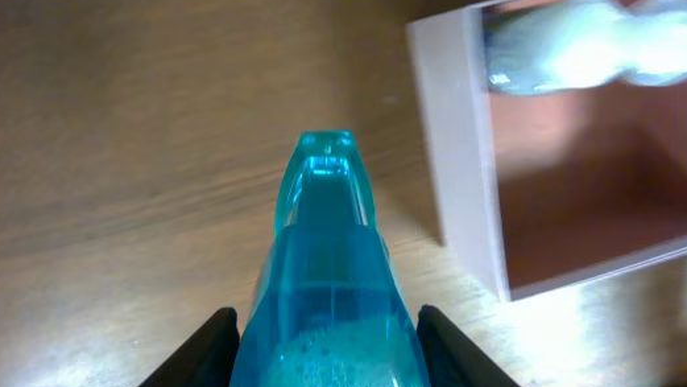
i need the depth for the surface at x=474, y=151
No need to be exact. The surface at x=474, y=151 appears at a camera distance of 27cm.
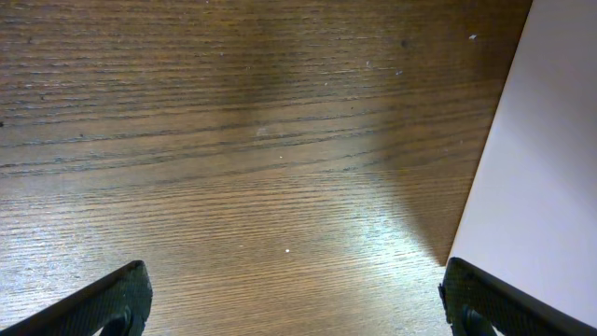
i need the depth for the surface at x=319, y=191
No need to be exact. The surface at x=319, y=191 appears at a camera distance of 15cm.
